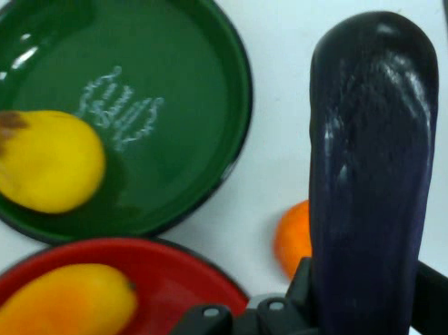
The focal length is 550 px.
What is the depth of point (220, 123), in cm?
38.5
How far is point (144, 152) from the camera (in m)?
0.387
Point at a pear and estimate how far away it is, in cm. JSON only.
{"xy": [40, 161], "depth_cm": 32.7}
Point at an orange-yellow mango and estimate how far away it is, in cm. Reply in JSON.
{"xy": [44, 331], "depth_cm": 34.9}
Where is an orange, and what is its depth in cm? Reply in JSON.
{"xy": [293, 238], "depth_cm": 34.6}
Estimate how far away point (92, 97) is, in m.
0.391
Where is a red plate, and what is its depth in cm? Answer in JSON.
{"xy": [172, 272], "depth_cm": 37.3}
